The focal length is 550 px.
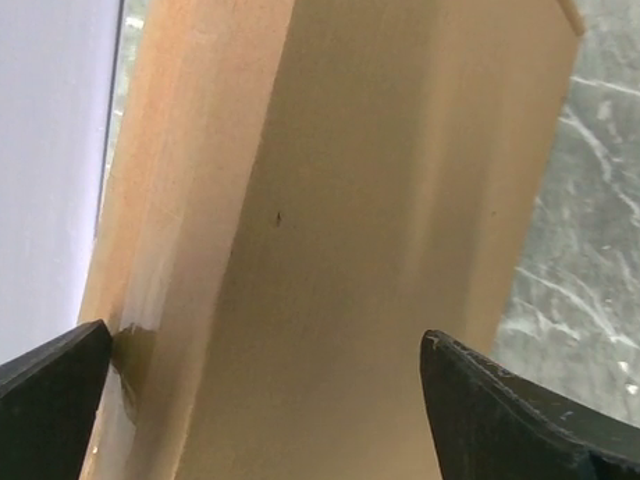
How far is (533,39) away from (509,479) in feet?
0.624

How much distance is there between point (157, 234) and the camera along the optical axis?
129 mm

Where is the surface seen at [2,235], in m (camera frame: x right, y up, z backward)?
(-0.208, 0.003, -0.343)

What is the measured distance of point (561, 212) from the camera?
276mm

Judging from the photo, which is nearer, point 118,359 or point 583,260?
point 118,359

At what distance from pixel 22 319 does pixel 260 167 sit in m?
0.315

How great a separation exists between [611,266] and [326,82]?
196mm

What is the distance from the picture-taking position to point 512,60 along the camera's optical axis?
0.217 metres

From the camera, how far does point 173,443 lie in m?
0.119

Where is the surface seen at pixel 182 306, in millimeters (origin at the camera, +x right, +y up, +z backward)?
(-31, -15, -122)

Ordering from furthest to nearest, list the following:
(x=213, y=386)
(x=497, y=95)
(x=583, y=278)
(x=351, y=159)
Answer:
(x=583, y=278)
(x=497, y=95)
(x=351, y=159)
(x=213, y=386)

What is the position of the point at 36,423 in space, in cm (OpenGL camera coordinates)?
(-5.6, -3.6, -10.2)

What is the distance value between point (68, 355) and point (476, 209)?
0.162 meters

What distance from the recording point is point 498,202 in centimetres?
24.0

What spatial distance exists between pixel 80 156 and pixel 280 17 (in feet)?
1.078

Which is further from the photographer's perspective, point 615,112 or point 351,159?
point 615,112

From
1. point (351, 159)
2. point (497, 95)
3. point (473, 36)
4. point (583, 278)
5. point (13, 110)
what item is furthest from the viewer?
point (13, 110)

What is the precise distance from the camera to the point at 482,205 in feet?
0.739

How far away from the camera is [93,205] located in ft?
1.327

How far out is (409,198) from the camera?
176 mm

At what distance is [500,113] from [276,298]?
13.3 cm

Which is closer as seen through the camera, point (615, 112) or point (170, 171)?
point (170, 171)

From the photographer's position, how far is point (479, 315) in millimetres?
252
